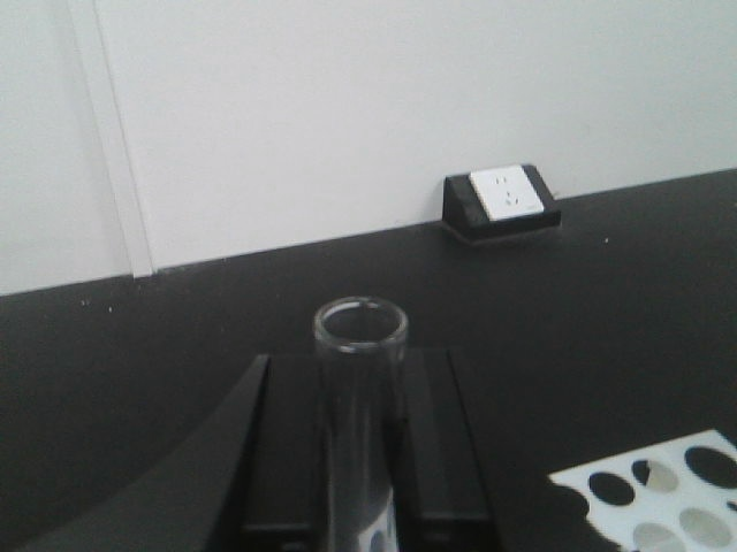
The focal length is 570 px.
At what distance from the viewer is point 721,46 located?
887 millimetres

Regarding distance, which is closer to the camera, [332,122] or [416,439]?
[416,439]

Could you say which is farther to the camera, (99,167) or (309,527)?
(99,167)

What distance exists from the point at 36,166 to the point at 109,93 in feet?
0.387

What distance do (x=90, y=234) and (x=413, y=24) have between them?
478 mm

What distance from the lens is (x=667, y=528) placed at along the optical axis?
0.930ft

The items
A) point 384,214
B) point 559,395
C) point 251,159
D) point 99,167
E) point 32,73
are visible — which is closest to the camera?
point 559,395

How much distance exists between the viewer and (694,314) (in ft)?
1.996

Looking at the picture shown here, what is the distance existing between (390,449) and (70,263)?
70.5 centimetres

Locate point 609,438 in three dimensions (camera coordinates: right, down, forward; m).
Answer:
(0.201, 0.148, 0.456)

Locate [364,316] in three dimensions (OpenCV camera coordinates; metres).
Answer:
(0.001, 0.011, 0.099)

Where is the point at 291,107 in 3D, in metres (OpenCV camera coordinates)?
(-0.081, -0.182, 0.713)

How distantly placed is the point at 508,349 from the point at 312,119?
375mm

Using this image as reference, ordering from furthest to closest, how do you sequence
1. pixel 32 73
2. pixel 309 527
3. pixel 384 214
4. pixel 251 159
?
pixel 384 214, pixel 251 159, pixel 32 73, pixel 309 527

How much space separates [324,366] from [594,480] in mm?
277

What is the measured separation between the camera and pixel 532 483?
0.255ft

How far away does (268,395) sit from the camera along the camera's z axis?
102 millimetres

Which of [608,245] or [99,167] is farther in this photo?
[608,245]

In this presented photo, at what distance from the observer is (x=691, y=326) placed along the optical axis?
1.939 feet

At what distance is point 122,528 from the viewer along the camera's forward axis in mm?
66

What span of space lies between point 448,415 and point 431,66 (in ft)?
2.346

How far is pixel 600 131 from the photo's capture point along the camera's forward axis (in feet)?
2.894

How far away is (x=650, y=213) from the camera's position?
84.6 cm
